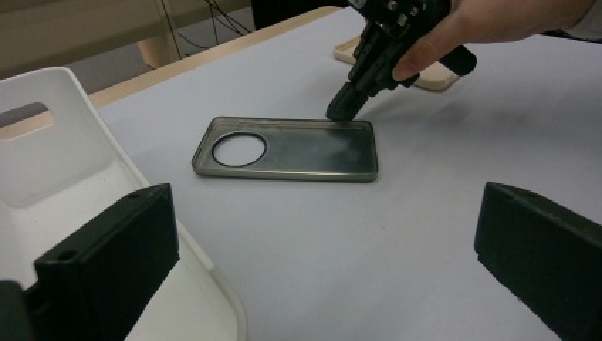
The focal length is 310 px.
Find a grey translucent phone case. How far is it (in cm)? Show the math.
Position in the image: (317, 151)
Edges: (199, 146), (375, 152)
Apparent size = sqrt((375 - 199)^2 + (152 - 146)^2) = 176 px
True size ≈ 17.2 cm
Distance from the camera = focal length * true size / apparent size = 310 * 17.2 / 176 = 30.3 cm
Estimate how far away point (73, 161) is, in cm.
26.7
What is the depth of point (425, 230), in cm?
22.4
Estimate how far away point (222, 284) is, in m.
0.103
